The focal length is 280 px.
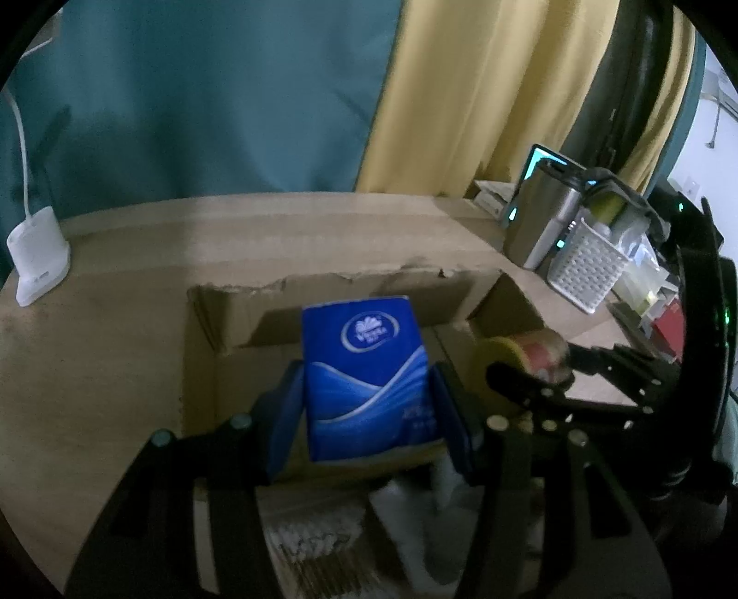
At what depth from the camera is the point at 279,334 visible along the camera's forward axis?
0.206 m

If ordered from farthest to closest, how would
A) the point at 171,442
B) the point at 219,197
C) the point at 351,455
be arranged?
the point at 219,197 → the point at 351,455 → the point at 171,442

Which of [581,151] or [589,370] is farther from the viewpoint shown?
[581,151]

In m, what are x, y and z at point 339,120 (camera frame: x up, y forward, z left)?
(0.252, 0.347, 0.038)

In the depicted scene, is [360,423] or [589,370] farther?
[589,370]

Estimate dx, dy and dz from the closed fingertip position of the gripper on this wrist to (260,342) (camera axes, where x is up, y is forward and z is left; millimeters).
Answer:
(1, 73, 81)

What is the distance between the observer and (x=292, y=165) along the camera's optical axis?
38.3 cm

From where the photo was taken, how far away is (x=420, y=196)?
49.6cm

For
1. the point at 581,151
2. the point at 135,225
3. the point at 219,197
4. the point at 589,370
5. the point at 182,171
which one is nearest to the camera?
the point at 589,370

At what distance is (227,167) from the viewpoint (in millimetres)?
345

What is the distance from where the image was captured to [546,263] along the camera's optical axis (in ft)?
1.270

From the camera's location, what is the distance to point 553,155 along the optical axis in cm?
39.2

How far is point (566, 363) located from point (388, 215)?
1.086 ft

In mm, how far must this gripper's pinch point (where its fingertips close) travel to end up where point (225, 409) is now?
112

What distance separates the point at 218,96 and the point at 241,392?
34.6 centimetres

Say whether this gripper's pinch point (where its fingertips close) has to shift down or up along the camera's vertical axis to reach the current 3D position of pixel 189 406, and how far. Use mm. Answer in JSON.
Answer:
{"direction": "down", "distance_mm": 20}

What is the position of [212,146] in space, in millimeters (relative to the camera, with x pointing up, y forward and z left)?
(209, 309, 213)

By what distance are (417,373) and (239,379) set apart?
0.139 metres

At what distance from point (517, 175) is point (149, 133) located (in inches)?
26.37

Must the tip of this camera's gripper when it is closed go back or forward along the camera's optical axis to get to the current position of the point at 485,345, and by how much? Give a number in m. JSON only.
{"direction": "forward", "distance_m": 0.037}

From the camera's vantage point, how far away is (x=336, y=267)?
0.310 m

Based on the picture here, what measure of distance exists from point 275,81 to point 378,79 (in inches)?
5.56

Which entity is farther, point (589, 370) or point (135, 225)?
point (135, 225)

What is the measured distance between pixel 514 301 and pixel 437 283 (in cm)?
7.7

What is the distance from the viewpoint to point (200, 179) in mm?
343

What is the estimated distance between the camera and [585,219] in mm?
310

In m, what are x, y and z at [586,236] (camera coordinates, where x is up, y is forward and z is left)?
(0.084, 0.294, -0.299)
